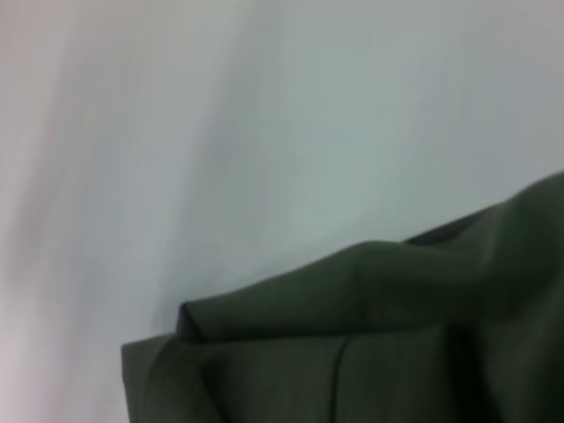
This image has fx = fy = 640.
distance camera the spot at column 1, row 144 51.0 cm.
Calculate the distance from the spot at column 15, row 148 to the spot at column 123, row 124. 13.7 cm.
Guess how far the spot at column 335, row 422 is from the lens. 22.3 cm.
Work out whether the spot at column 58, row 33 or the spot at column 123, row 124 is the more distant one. The spot at column 58, row 33.
